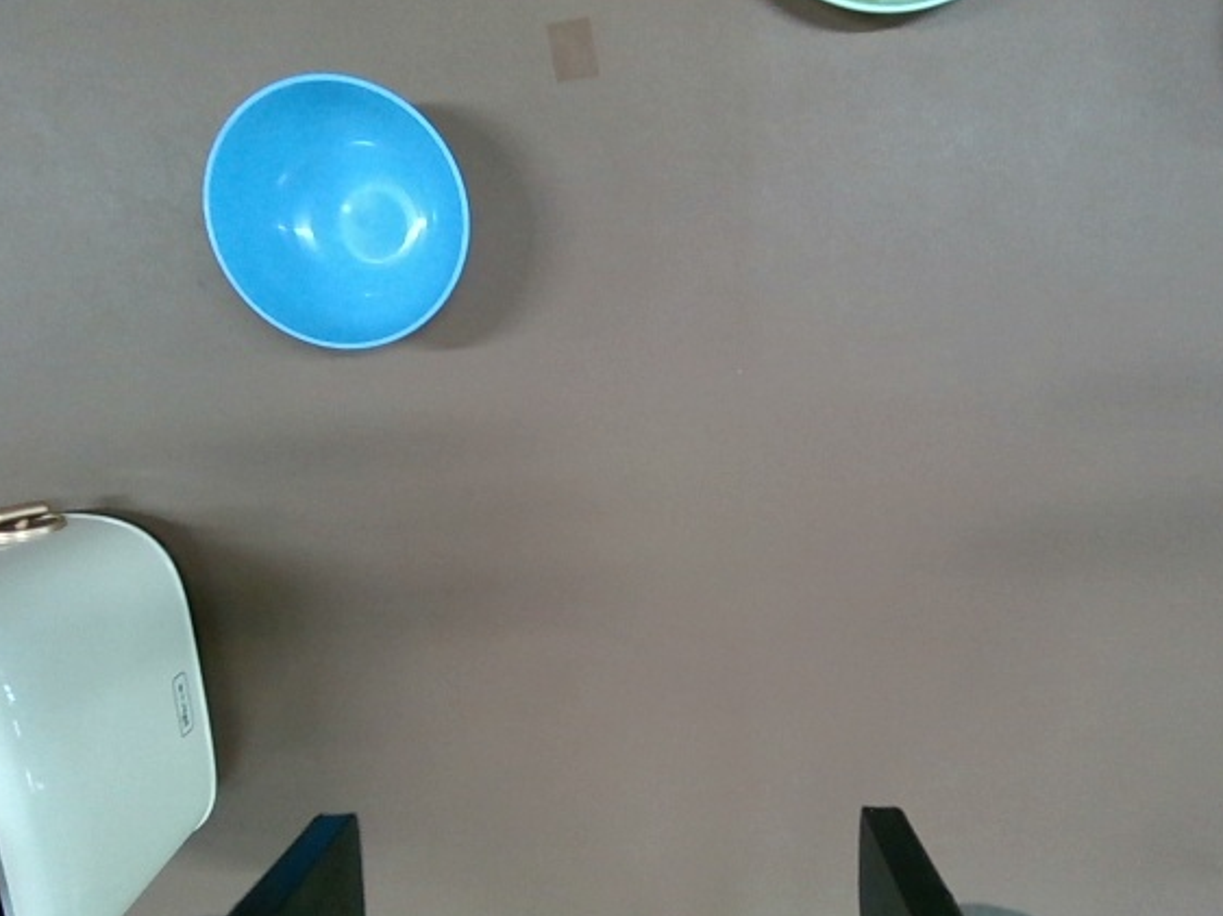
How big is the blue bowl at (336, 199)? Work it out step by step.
True span ≈ 13.7 cm
Edges: (337, 75), (337, 347)
Span in the image = 347 - 75 = 272 px
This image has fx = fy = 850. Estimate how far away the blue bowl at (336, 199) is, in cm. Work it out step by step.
Distance = focal length * true span / span in the image = 850 * 13.7 / 272 = 42.8 cm
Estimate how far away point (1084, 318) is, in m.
0.511
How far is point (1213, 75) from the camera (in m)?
0.475
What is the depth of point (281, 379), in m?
0.510
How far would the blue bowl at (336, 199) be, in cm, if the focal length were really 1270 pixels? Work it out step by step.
Distance = focal length * true span / span in the image = 1270 * 13.7 / 272 = 64.0 cm
